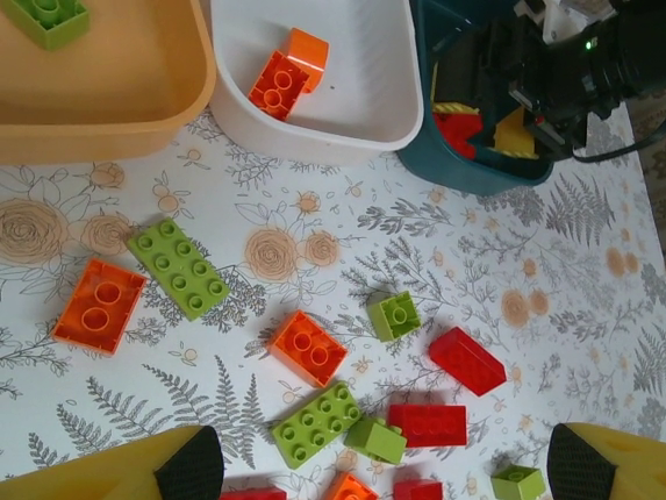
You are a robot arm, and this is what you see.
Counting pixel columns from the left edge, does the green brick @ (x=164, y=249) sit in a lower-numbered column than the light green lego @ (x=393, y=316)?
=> yes
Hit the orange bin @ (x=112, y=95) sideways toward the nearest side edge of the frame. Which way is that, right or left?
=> left
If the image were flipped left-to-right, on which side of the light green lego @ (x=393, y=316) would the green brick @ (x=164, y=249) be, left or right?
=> right
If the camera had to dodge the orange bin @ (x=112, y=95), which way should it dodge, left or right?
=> right
